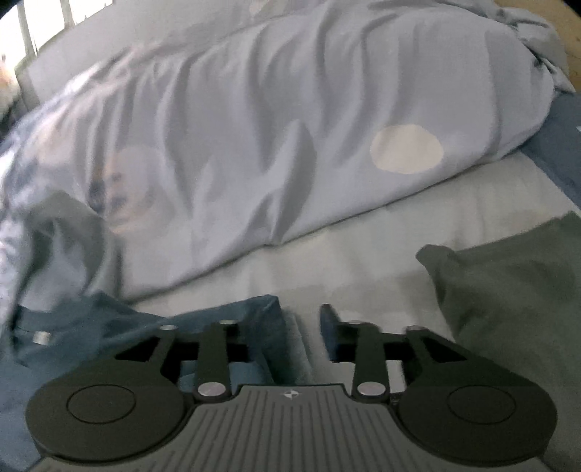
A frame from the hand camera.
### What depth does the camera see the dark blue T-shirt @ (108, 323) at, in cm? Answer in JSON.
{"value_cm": 18.7}

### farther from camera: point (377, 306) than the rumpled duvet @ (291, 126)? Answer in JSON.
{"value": false}

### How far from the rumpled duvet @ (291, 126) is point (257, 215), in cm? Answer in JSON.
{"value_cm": 16.0}

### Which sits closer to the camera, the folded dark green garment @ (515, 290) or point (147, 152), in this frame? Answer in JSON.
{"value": "folded dark green garment @ (515, 290)"}

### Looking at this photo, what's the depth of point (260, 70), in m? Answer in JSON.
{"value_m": 0.354}

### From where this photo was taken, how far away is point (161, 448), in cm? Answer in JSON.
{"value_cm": 3.5}

